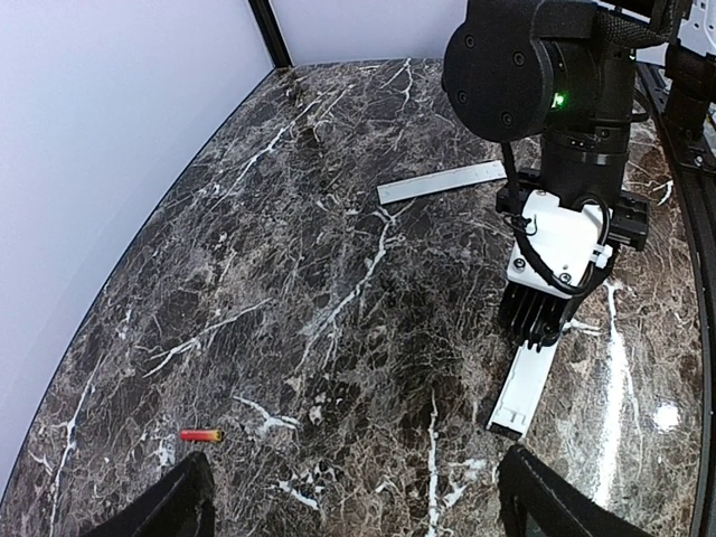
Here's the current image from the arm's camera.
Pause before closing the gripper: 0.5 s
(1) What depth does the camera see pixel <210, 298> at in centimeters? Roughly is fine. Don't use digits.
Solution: Forty-one centimetres
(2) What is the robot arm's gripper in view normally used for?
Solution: Grasping and moving objects.
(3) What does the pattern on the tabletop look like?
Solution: It has a dark brown and grey marble pattern with pale, irregular veins.
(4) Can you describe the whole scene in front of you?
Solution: I see a dark marble-patterned surface with a small red-orange cylinder and two pale strips on it. A black robot arm with a white plate and cables reaches in on the right, with its gripper at one of the strips. A plain pale surface fills the upper left, and dark gripper tips show along the bottom edge.
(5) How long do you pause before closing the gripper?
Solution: I pause for 0.5 s before closing the gripper.
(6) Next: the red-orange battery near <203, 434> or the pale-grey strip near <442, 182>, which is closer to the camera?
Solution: The red-orange battery
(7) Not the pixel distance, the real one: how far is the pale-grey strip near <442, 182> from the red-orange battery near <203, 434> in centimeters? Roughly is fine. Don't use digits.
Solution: Thirty-six centimetres
